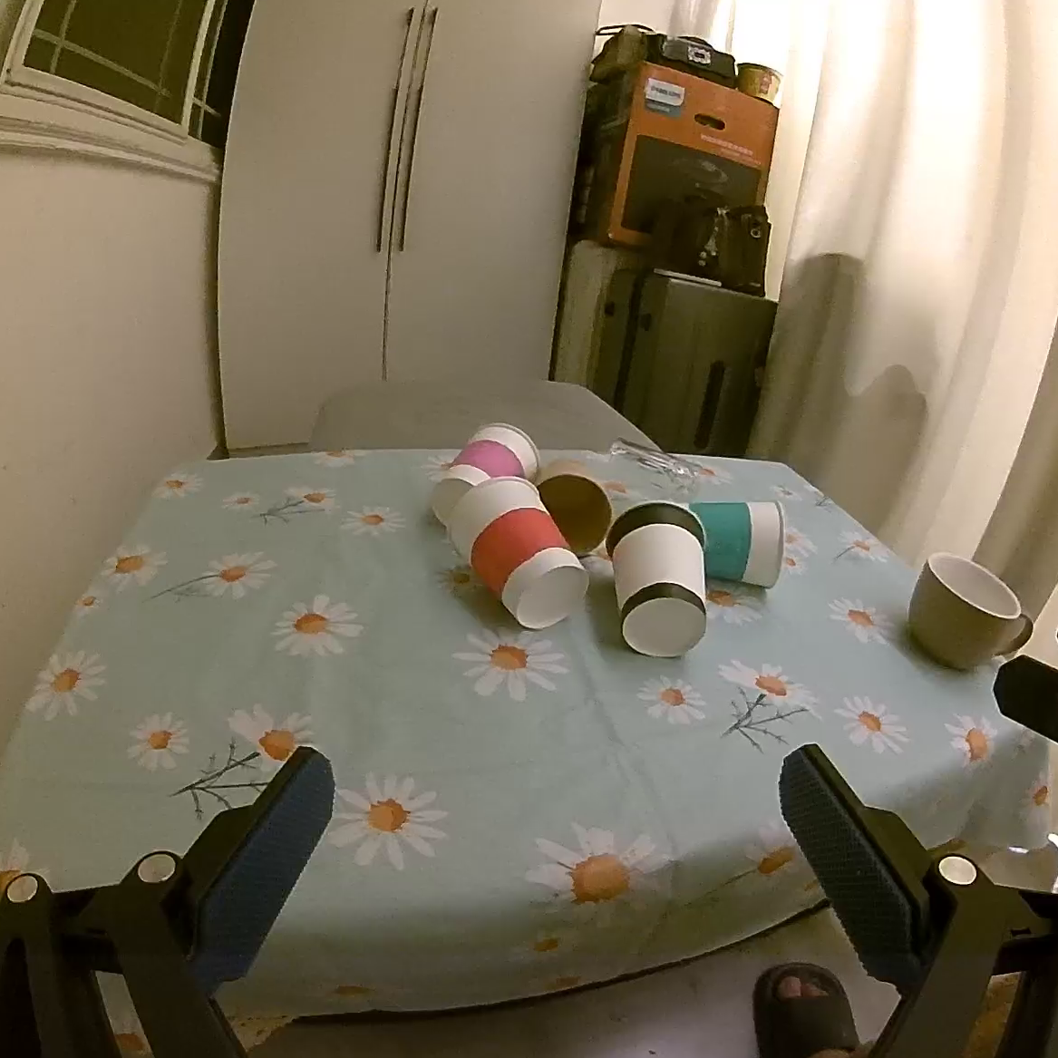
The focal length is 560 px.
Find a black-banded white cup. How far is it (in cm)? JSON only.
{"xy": [658, 577], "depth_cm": 34.5}
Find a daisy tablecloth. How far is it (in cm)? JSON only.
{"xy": [395, 680], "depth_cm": 31.6}
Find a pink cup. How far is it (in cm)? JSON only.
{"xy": [488, 460], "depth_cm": 45.1}
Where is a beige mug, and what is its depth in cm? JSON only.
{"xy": [966, 609], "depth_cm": 35.5}
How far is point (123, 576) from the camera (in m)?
0.351
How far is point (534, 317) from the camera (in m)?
1.494
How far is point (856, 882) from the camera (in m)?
0.075
